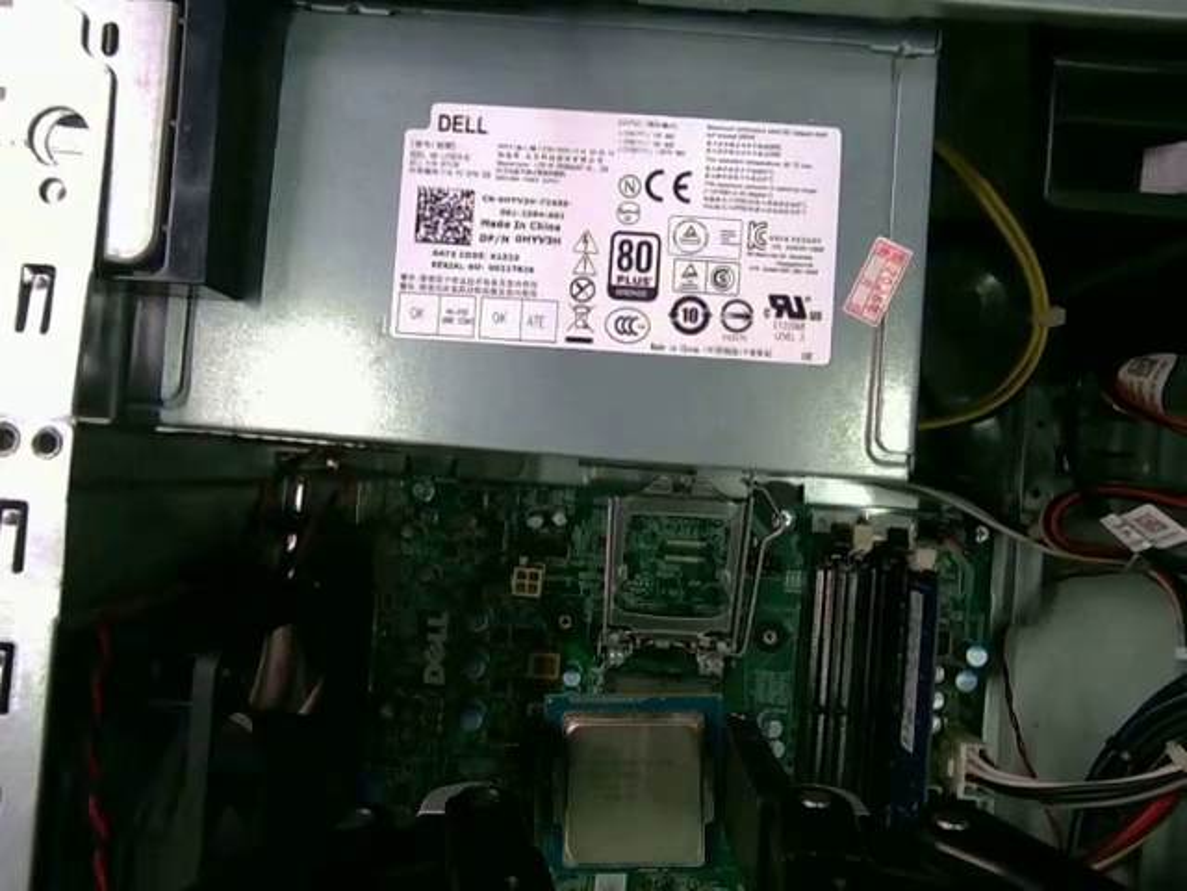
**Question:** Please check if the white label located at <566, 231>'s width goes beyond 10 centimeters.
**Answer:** Nope.

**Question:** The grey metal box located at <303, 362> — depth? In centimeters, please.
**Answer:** 13.0 centimeters.

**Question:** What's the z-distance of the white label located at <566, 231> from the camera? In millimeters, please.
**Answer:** 130 millimeters.

